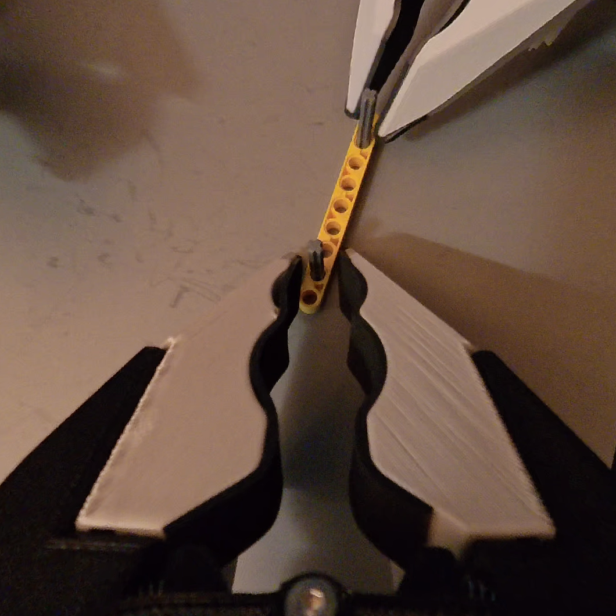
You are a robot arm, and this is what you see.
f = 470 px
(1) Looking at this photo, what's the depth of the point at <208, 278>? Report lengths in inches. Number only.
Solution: 6.1
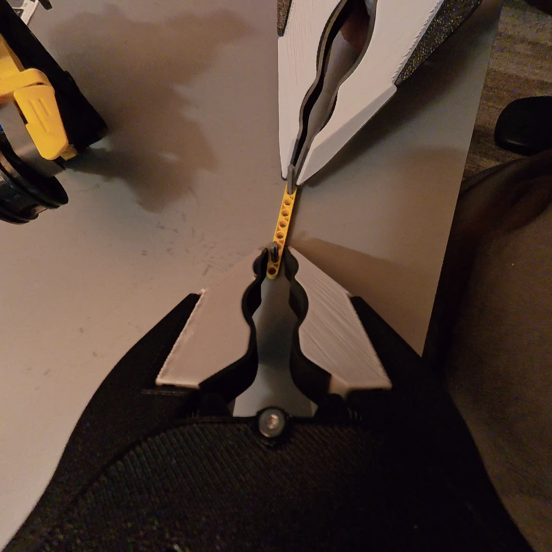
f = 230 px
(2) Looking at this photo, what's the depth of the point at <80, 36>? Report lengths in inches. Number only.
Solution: 7.9
